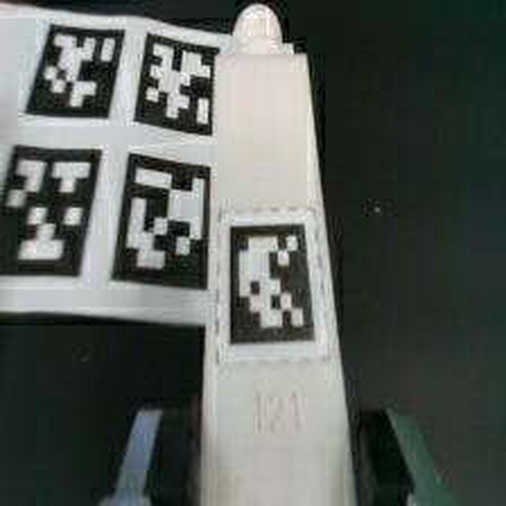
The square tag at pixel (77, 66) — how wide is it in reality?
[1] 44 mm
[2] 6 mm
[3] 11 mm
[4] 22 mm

[1] 44 mm

